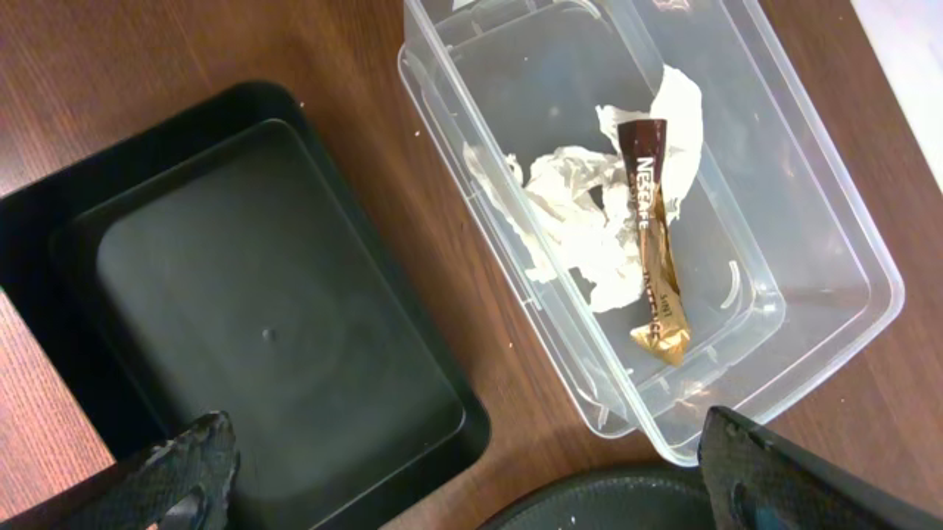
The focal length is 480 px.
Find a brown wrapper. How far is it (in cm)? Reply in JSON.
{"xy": [647, 221], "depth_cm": 32.9}
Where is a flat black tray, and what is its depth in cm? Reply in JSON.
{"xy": [252, 308], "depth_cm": 31.3}
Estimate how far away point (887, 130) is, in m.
0.417
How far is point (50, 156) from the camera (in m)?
0.298
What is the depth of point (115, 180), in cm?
29.4
